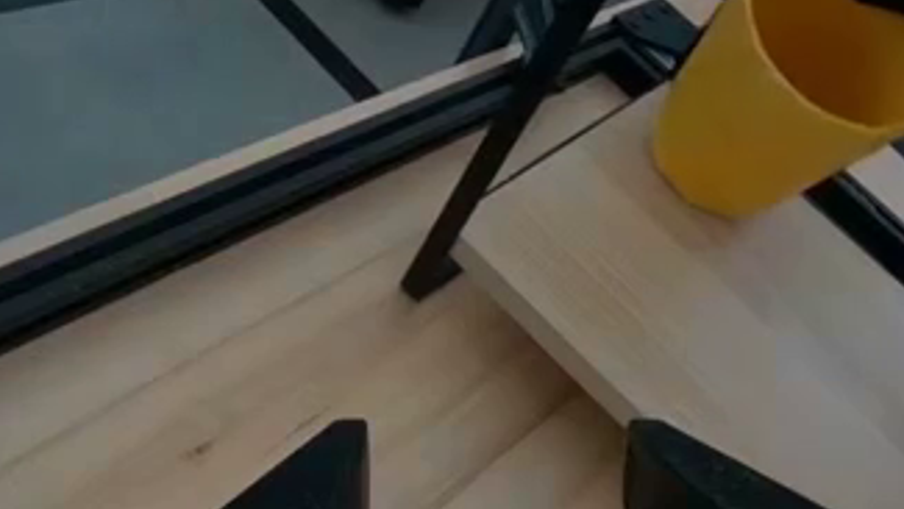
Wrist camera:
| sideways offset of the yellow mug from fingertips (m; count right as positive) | 0.126 |
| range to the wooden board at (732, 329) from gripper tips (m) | 0.295 |
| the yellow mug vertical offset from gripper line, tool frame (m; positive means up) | 0.007 |
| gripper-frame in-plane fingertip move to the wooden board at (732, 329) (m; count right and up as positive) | (0.118, -0.081) |
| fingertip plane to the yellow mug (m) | 0.253 |
